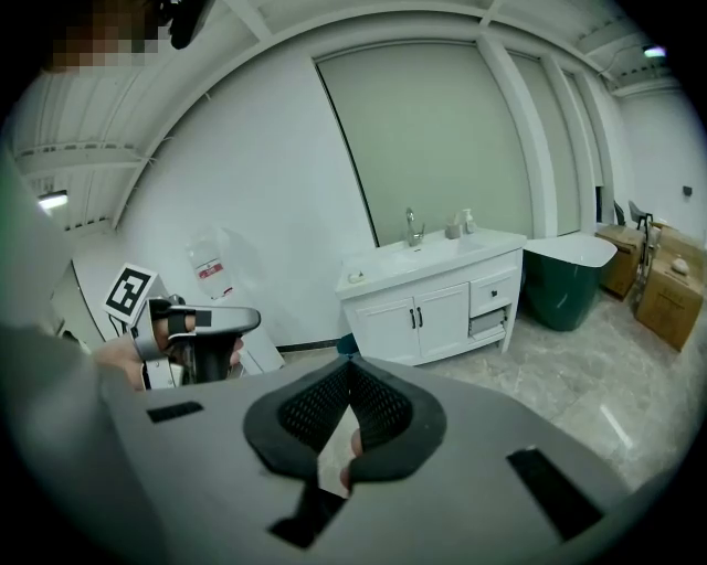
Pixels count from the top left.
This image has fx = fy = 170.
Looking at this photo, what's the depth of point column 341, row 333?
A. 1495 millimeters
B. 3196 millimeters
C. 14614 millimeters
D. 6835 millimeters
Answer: A.
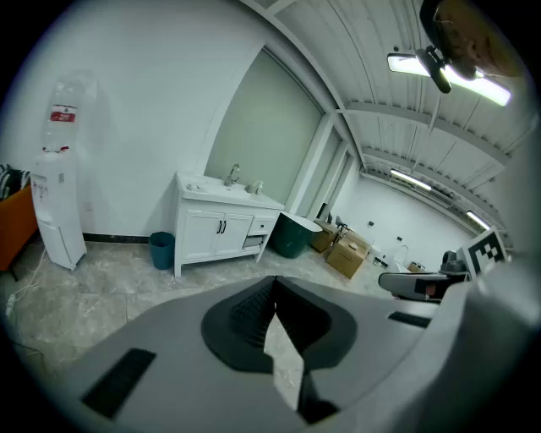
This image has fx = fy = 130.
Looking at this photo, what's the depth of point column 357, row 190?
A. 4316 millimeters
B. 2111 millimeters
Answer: A.
